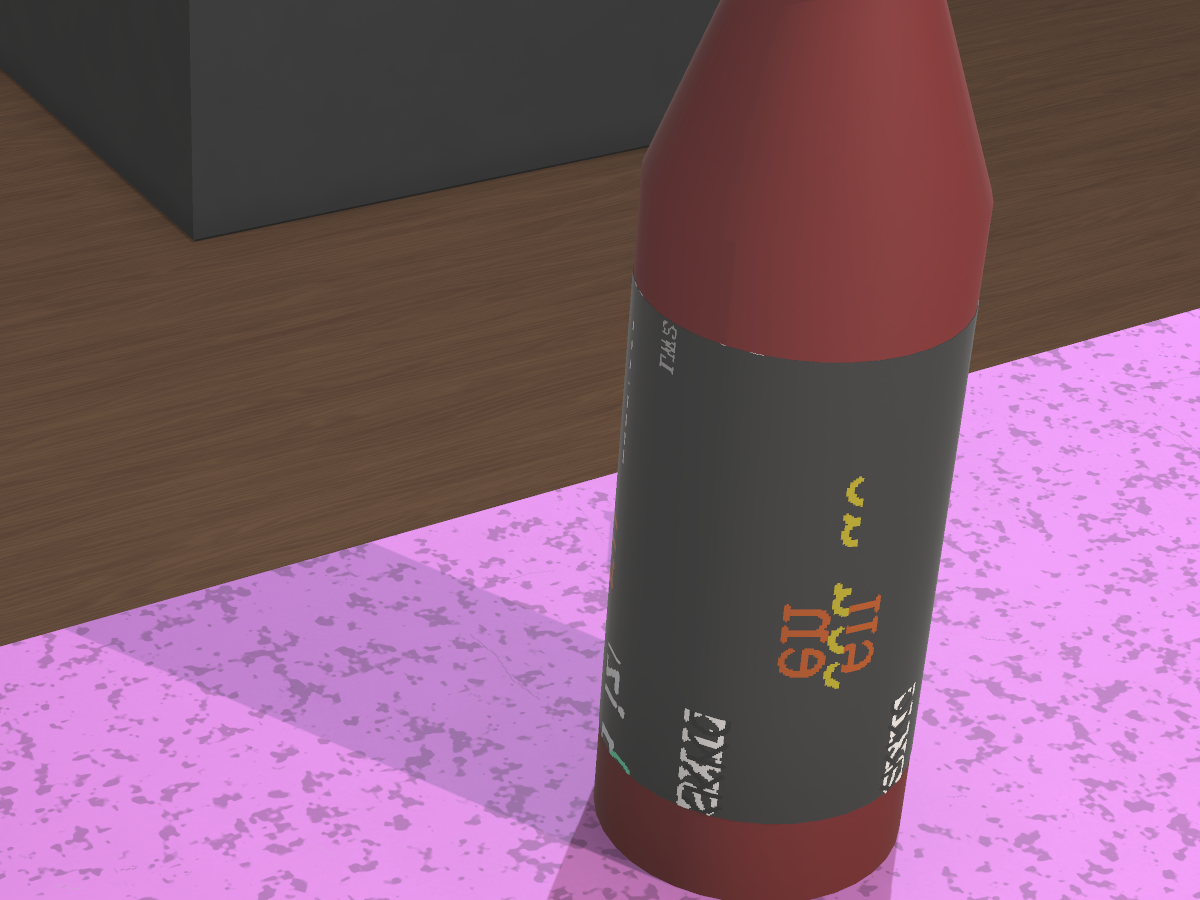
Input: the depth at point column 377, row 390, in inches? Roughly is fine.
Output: 83
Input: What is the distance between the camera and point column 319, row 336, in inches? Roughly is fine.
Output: 86
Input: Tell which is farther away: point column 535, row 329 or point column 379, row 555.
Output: point column 535, row 329
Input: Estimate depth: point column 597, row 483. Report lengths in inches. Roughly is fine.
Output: 19
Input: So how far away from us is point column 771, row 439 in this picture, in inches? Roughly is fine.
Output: 14
